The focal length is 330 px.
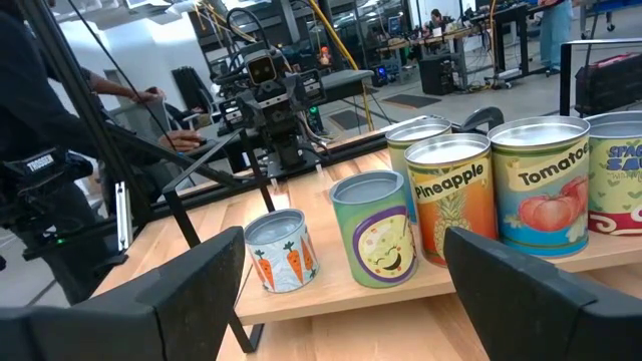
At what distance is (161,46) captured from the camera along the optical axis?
497.4 centimetres

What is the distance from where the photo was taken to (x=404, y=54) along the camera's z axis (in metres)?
5.946

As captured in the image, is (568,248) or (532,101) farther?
(532,101)

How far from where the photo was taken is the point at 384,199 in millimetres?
253

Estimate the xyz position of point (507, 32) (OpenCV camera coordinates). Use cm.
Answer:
(271.5, -215.4, 462.4)

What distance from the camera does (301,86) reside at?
1.817ft

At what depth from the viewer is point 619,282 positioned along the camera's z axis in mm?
272

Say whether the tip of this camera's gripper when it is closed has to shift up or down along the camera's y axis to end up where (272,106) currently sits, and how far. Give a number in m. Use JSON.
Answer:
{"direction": "up", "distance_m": 0.150}

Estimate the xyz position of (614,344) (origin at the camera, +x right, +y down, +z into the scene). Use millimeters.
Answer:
(48, 27, 53)

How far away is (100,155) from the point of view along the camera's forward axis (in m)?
0.697

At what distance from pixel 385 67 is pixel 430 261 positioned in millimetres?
6164

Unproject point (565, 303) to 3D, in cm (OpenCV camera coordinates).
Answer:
(4.7, 2.3, 6.1)

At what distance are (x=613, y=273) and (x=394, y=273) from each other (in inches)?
7.71

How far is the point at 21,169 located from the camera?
2.221 feet

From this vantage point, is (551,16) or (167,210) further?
(551,16)

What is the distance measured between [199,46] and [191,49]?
0.199 m

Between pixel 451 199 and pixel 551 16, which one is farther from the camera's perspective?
pixel 551 16

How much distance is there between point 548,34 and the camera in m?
4.030

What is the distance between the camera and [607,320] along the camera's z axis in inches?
2.10

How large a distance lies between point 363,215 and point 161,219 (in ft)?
2.121

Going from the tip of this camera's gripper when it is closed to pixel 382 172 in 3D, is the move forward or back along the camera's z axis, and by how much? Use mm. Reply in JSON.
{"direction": "forward", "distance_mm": 187}

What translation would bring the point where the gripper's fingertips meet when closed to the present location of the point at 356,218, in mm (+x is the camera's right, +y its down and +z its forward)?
(19, 11, 150)

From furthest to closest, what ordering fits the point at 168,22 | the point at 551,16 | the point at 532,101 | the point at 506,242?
the point at 168,22 > the point at 551,16 > the point at 532,101 > the point at 506,242

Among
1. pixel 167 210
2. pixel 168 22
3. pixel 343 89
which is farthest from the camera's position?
pixel 168 22

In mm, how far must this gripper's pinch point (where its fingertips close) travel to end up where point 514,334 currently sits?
52

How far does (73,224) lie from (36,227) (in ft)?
0.220

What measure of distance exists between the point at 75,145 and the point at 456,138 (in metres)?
0.838
